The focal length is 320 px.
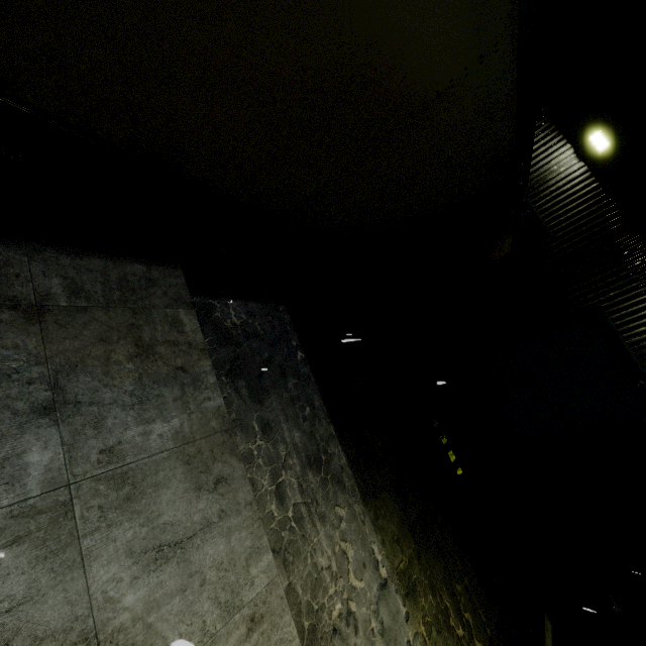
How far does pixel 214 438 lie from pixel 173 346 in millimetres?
904

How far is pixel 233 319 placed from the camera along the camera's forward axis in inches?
176

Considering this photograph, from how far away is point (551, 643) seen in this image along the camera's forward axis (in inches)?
252

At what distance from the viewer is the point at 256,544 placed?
2.67 metres

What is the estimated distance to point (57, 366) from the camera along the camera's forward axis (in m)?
2.21

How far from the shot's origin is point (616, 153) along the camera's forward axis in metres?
7.82

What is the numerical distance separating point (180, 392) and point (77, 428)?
0.77 meters

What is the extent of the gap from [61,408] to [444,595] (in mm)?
6405

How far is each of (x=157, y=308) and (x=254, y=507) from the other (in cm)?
199

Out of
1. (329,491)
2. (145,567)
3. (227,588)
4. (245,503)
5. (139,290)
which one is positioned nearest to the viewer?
(145,567)

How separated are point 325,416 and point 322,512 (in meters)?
1.37

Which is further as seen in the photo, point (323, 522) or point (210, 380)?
point (323, 522)

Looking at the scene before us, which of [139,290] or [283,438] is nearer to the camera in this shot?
[139,290]

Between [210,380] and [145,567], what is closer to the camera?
[145,567]

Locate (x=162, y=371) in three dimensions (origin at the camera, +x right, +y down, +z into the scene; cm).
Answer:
(-137, 42, 275)

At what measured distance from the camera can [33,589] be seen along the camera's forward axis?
169 cm

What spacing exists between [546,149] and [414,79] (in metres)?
8.54

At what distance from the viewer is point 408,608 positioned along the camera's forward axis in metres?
4.54

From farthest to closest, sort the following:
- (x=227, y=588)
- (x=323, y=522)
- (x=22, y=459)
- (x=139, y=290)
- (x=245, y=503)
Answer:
1. (x=323, y=522)
2. (x=139, y=290)
3. (x=245, y=503)
4. (x=227, y=588)
5. (x=22, y=459)

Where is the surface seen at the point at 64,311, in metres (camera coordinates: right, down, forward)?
(-1.93, -0.09, 2.40)

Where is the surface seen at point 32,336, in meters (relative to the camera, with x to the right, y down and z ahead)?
(-1.97, 0.09, 2.19)

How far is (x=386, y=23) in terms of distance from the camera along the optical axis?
78.9 inches

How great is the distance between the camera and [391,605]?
430 centimetres
